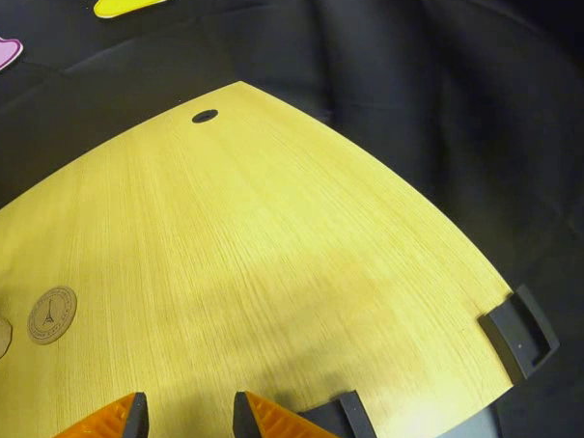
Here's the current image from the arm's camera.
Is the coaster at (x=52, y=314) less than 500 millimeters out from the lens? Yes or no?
yes
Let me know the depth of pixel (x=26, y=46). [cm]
33.6 centimeters
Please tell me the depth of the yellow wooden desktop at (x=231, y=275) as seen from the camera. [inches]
11.4 inches
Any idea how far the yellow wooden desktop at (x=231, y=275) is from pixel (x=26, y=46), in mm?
599 millimeters
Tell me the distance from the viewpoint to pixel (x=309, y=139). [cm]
43.0 centimeters
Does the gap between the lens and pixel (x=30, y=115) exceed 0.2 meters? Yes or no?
yes
